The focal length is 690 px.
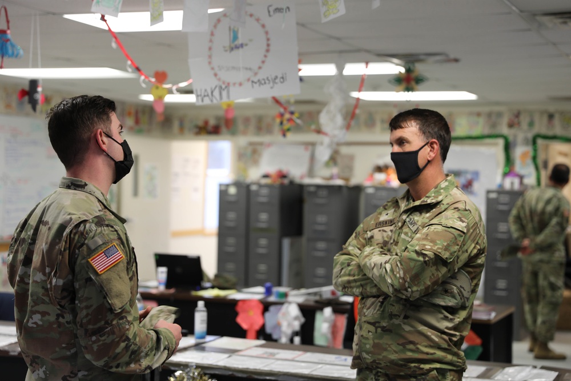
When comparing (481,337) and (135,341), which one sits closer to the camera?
(135,341)

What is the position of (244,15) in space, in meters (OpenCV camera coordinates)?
(-0.19, -0.78, 3.07)

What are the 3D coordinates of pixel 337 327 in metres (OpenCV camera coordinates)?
(0.37, 0.97, 4.87)

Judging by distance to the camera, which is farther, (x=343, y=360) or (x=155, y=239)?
(x=155, y=239)

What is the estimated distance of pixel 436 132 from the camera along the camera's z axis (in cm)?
263

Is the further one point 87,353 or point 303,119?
point 303,119

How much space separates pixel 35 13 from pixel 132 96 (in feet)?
14.9

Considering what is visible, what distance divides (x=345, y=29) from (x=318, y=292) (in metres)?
2.12

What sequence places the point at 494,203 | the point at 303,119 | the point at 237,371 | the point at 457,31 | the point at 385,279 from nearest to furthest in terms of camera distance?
the point at 385,279
the point at 237,371
the point at 457,31
the point at 494,203
the point at 303,119

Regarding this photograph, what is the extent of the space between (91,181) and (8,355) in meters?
1.80

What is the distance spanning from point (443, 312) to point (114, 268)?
121 centimetres

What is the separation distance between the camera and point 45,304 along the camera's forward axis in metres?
1.91

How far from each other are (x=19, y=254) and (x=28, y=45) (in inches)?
145

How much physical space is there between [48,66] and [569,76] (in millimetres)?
4784

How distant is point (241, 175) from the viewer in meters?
9.72

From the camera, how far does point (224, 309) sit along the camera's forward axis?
5.31 meters

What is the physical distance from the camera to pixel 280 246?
28.8 ft

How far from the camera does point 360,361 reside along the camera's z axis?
2568mm

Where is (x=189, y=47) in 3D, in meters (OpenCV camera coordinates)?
(-0.50, -0.75, 3.57)

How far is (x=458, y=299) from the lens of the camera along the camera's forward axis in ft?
8.05

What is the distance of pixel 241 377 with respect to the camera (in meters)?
3.22

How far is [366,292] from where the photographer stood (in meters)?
2.60

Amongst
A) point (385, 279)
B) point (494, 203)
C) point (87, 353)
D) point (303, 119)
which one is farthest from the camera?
point (303, 119)
